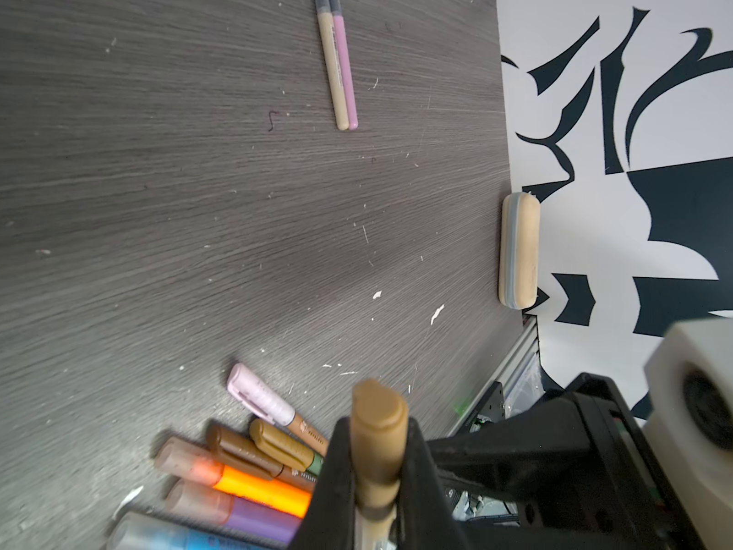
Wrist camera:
Question: How far is the spot at pixel column 46, row 340 from the lilac-capped pen @ column 260, row 393 in centimeters?
Answer: 10.9 cm

Question: How far off is the lilac-capped pen @ column 260, row 393 from whoever took this picture in centimeters?
Answer: 20.9 cm

Question: So how far away from us is the spot at pixel column 150, row 450 in this picture in centimeters?
Answer: 17.9 cm

Question: The spot at pixel column 581, row 394 or the spot at pixel column 470, row 24: which one is nearer the camera?
Answer: The spot at pixel column 581, row 394

Question: How much distance separates the camera from the spot at pixel column 46, row 340 in centimeters?
Answer: 14.7 cm

Question: am i right that the spot at pixel column 563, row 401 is further from camera than the spot at pixel column 719, row 347
Return a boolean.
Answer: True

